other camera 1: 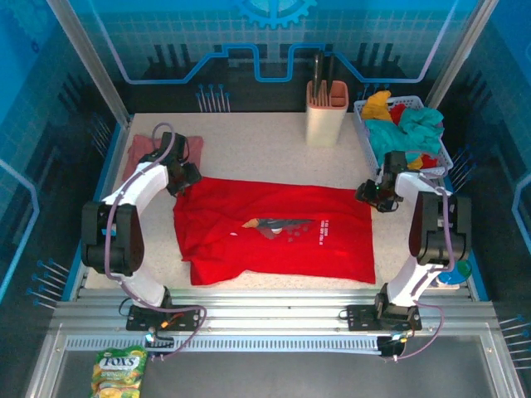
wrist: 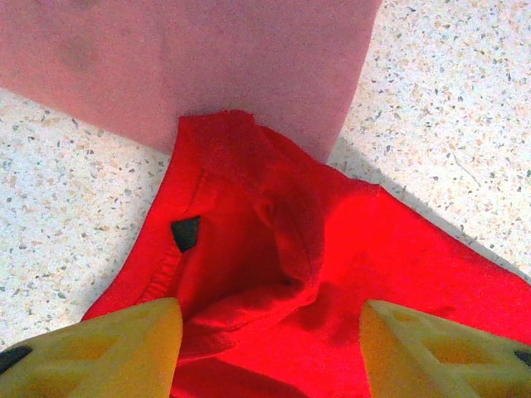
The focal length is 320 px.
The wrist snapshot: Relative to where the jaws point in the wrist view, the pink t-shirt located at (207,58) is 0.064 m up.
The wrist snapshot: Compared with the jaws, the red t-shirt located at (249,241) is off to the left.
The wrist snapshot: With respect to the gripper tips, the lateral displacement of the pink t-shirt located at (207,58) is 0.025 m left.
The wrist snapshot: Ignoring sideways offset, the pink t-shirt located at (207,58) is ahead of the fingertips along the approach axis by 0.070 m.
